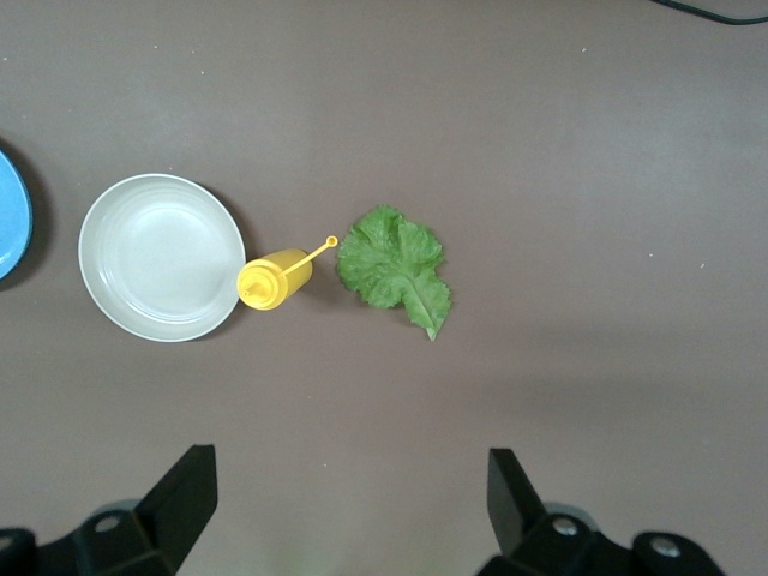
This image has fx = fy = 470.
Relative to the gripper's fingertips, the lettuce leaf at column 390, row 255 is positioned 1.9 cm right, 5.6 cm up and 39.3 cm forward.
